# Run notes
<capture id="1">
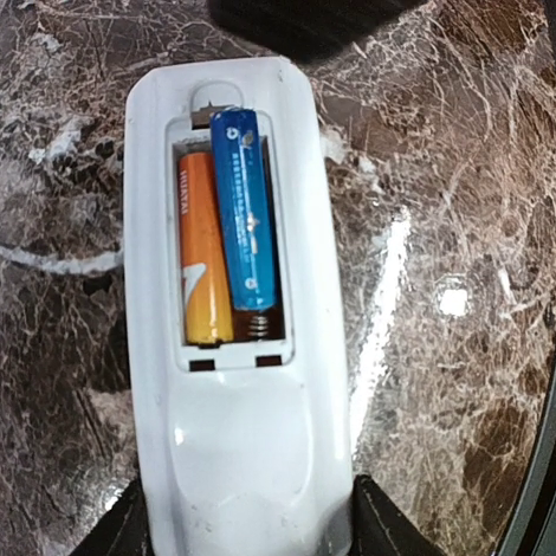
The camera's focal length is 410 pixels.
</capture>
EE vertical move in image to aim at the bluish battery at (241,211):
Up
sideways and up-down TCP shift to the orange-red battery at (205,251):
1.1 centimeters left, then 5.8 centimeters up
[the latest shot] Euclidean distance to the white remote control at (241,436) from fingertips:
2.7 centimeters
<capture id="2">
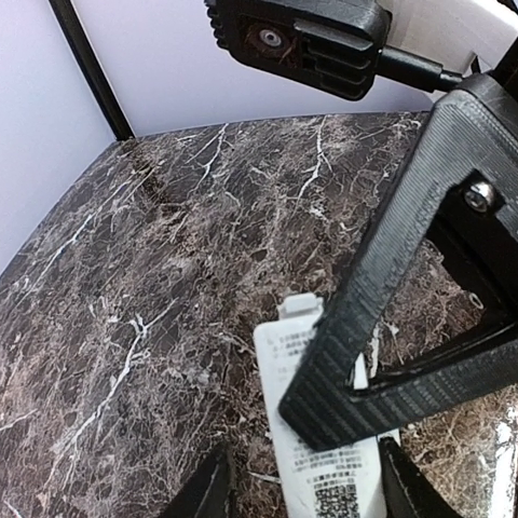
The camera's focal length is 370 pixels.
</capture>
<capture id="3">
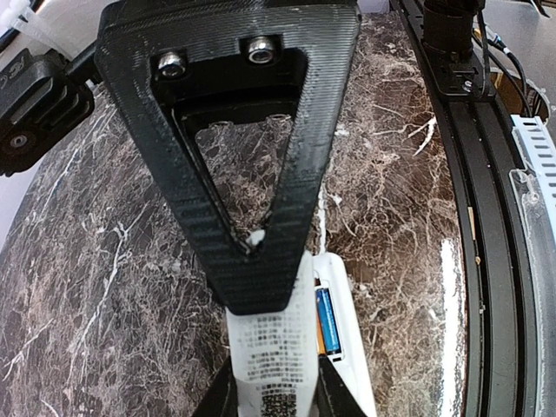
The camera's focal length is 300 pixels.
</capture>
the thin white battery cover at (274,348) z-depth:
7.4 centimeters
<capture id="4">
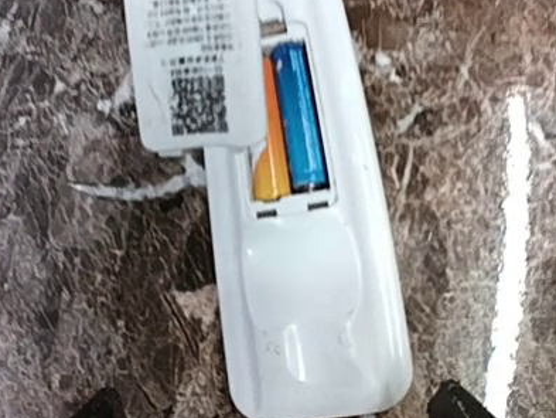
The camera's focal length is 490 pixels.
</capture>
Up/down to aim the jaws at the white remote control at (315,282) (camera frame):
Up
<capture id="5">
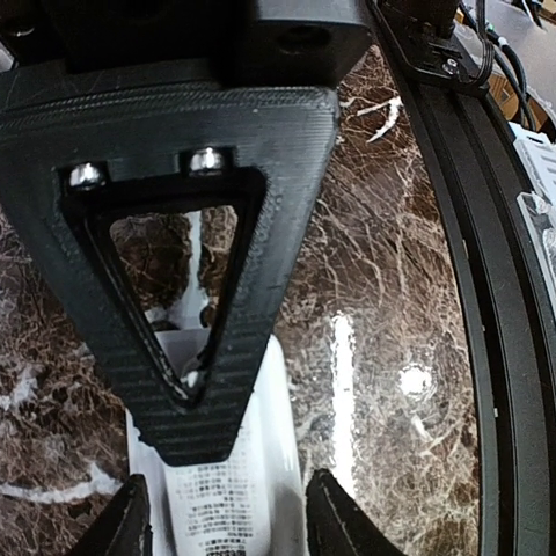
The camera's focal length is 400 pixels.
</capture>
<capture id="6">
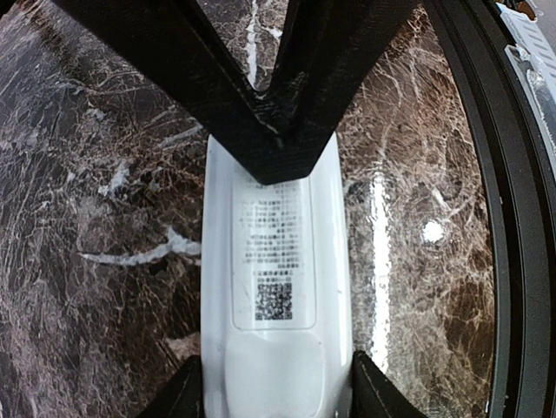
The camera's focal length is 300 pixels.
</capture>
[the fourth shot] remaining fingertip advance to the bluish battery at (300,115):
6.4 centimeters
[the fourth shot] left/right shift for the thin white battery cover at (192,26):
1.5 centimeters left
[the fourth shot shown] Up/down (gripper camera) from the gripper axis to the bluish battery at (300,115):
Up
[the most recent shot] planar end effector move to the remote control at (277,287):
0.0 centimeters left, then 3.3 centimeters up
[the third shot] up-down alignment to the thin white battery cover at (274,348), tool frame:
2.3 centimeters up
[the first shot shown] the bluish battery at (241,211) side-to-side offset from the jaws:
0.3 centimeters left
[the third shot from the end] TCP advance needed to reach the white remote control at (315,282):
3.2 centimeters
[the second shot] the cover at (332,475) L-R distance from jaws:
0.6 centimeters right
